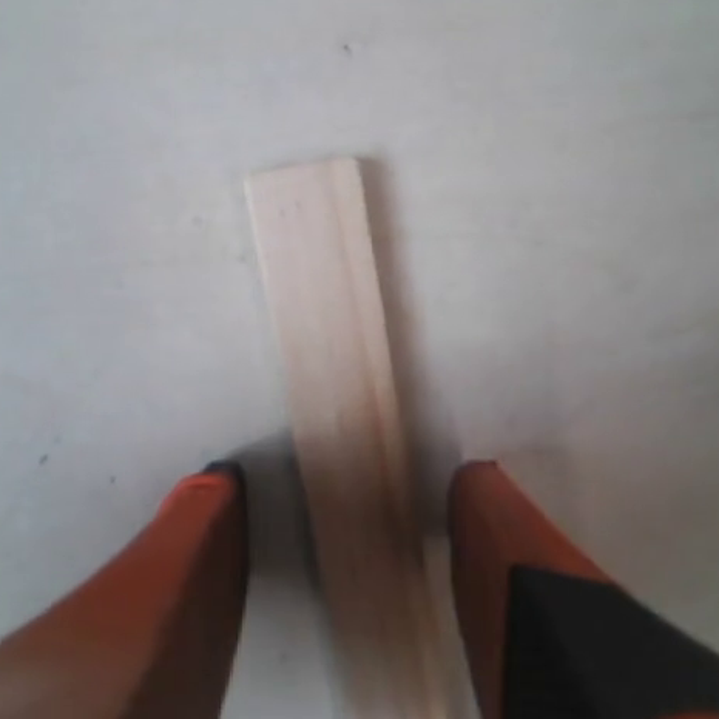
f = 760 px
How far away is the plain stick at pixel (334, 397) from the hand's fingertips?
2.0 centimeters

